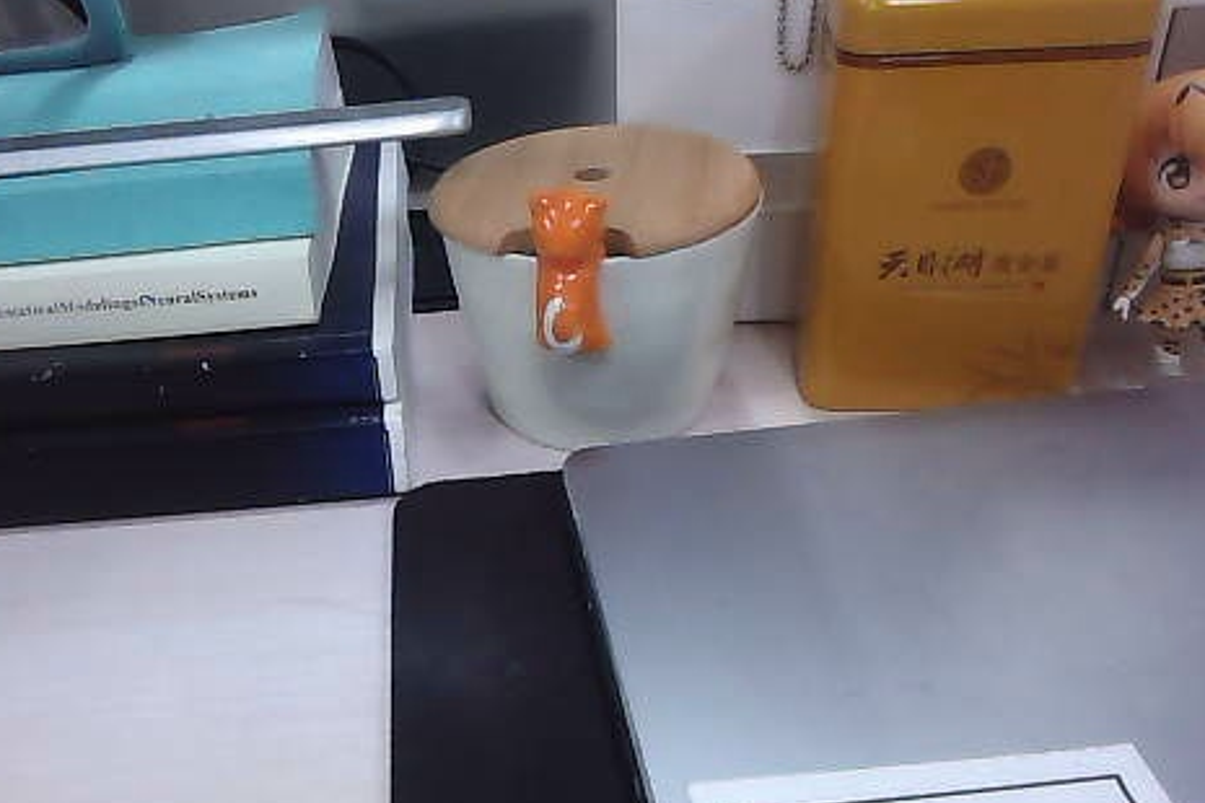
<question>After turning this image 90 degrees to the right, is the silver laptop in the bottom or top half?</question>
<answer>bottom</answer>
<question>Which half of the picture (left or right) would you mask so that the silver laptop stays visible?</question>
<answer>left</answer>
